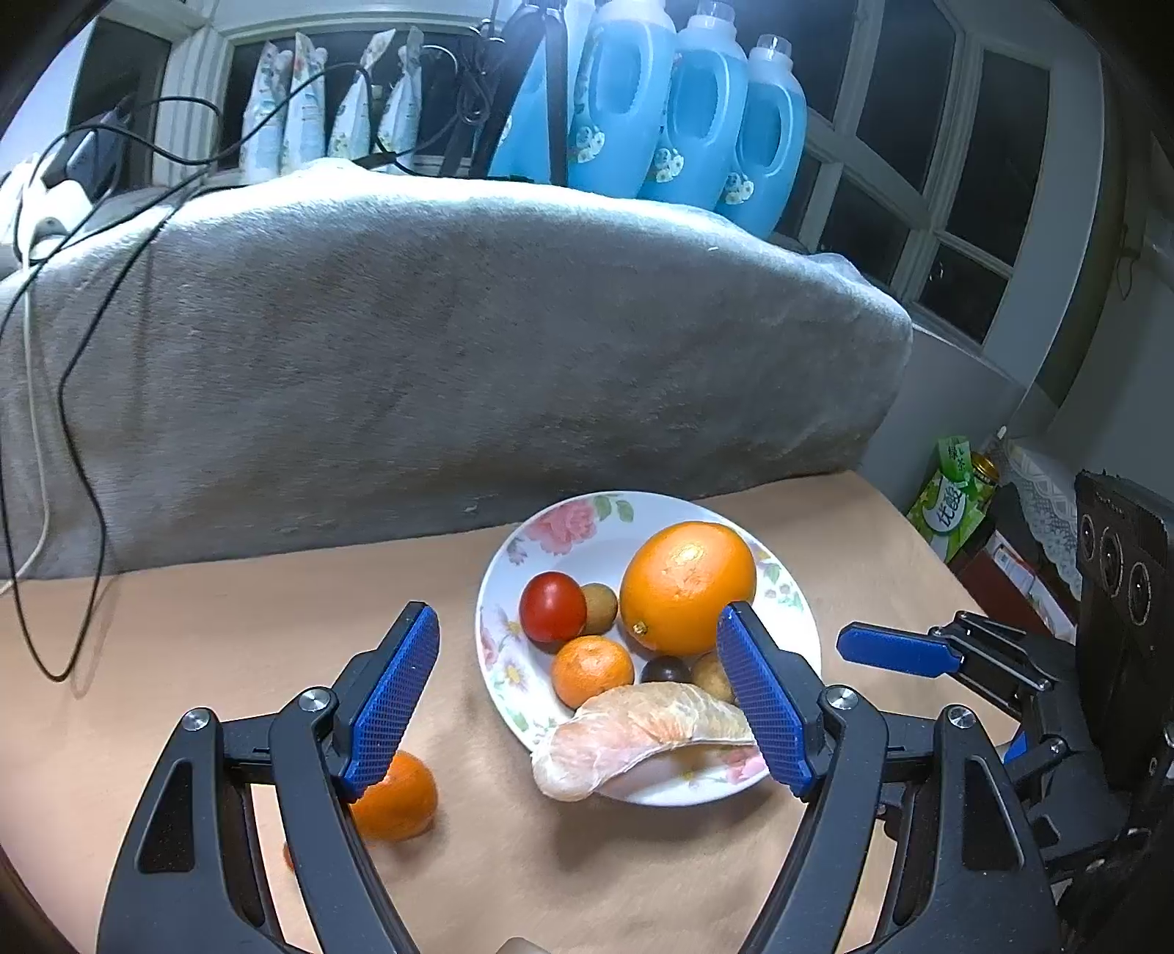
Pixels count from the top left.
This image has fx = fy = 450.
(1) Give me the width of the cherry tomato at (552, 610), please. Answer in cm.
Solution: 3.1 cm
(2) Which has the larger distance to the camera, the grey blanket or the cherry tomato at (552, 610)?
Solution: The cherry tomato
